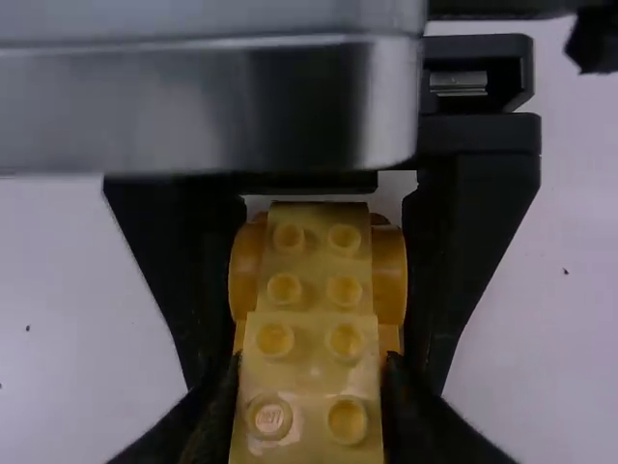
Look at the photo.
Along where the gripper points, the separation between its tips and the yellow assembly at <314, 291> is 1.2 cm.
